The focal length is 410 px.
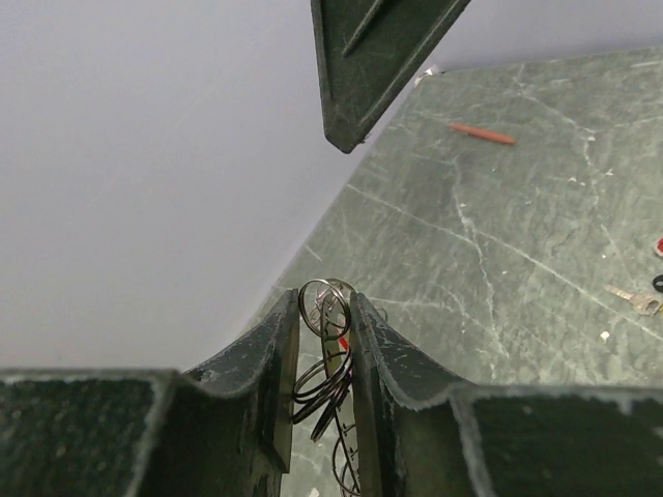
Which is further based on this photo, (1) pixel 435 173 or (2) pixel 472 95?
(2) pixel 472 95

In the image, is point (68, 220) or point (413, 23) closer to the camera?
point (413, 23)

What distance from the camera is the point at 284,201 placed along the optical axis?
0.721 metres

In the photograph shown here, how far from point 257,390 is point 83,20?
0.560 metres

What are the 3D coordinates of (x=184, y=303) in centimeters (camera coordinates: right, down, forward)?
(-22.7, 8.2, 63.0)

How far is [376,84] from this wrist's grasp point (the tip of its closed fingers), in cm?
8.3

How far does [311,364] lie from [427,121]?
51.2cm

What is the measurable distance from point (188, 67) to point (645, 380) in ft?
2.112

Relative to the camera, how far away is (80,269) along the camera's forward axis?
51.8 cm

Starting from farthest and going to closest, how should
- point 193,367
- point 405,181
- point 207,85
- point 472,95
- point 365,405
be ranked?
point 472,95 → point 405,181 → point 193,367 → point 207,85 → point 365,405

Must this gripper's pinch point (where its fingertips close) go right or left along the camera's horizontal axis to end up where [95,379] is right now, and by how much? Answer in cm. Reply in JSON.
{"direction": "left", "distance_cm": 2.2}

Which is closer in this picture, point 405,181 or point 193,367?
point 193,367

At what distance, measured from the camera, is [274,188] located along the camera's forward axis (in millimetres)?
700

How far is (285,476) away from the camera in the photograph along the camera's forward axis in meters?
0.500

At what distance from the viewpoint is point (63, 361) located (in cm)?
52.8

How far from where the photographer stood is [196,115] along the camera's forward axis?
1.898ft

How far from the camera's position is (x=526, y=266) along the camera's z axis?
50.3 cm

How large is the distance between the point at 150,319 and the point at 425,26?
573mm

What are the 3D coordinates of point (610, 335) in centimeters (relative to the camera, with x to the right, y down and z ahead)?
(28.7, 8.7, 41.1)

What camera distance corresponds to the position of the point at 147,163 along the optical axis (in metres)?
0.547

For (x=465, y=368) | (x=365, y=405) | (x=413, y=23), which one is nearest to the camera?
(x=365, y=405)

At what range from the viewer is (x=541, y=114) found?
2.115ft

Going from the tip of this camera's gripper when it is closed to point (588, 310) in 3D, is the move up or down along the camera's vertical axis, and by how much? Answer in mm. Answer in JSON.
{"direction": "down", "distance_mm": 45}

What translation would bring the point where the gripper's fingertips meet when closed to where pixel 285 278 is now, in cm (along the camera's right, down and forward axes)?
(-8.2, 2.9, 57.5)

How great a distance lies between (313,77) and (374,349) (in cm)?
69.4

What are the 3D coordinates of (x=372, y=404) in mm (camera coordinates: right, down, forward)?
(9, 33, 87)

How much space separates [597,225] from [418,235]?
235 mm
